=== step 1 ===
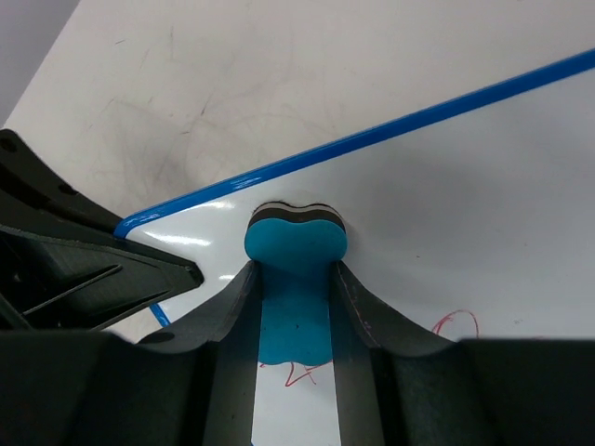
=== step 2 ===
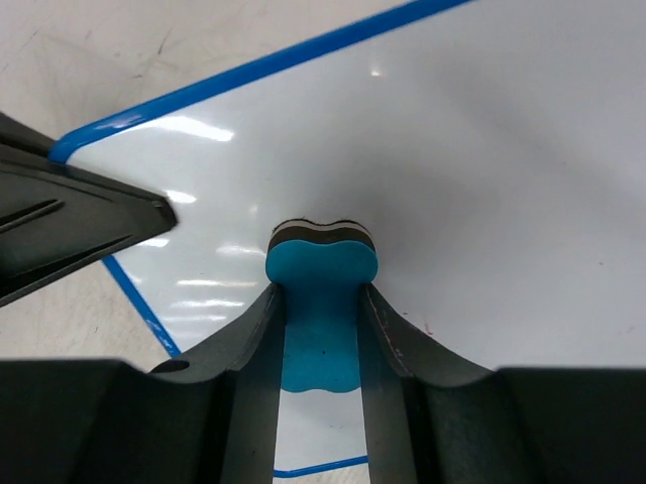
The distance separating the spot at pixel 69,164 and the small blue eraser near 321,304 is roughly 4 in.
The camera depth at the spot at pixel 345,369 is 6 in.
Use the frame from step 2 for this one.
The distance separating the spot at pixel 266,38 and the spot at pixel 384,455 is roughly 12 in.
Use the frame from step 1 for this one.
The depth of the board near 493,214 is 6 in.
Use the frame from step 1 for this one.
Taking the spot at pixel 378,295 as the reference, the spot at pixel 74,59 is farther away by 11 in.
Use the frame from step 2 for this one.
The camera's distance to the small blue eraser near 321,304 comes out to 6 in.
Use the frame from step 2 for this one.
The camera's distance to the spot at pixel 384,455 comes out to 3 in.
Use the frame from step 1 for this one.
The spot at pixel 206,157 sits 14 in from the camera.
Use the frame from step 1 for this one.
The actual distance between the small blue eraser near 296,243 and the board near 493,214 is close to 3 in.
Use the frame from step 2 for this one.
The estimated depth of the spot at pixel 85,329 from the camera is 12 in.
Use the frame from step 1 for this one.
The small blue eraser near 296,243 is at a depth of 5 in.
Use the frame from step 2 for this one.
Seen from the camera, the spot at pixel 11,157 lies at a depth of 5 in.
